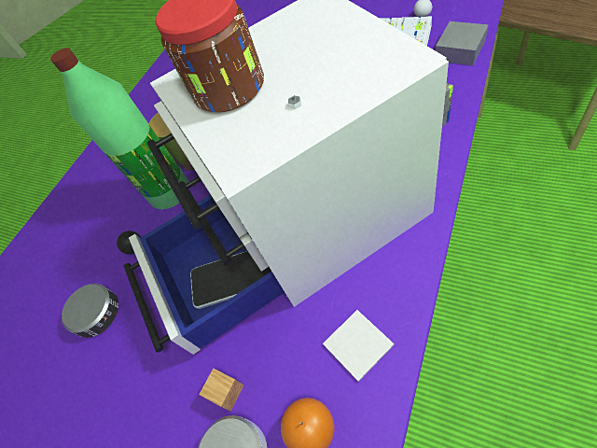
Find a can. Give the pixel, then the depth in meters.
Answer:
(90, 310), 0.651 meters

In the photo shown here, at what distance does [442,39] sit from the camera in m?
0.820

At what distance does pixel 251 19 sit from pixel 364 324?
89.8cm

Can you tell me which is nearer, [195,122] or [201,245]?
[195,122]

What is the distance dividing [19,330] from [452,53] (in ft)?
3.156

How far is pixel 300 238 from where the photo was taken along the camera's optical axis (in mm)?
498

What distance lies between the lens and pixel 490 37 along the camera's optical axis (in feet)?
2.773

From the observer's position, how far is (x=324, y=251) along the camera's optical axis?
1.805 ft

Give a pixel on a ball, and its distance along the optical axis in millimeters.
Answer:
(423,7), 901 millimeters

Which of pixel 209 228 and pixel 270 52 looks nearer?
pixel 270 52

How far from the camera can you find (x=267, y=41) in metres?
0.516

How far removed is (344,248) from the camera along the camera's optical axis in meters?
0.576

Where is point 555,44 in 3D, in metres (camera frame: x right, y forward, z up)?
(1.197, 1.881, 0.837)

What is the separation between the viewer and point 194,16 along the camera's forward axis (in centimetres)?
38.5

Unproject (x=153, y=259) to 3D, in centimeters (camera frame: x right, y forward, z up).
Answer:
(-22.6, 63.0, -5.5)

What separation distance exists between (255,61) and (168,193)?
0.392 metres

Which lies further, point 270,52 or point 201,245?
point 201,245

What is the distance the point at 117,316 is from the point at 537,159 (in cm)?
157.6

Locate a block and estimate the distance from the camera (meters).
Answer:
[221,389], 0.535 meters

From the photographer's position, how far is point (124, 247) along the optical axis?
2.326 feet

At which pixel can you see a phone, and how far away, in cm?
(224, 279), 63.9 cm
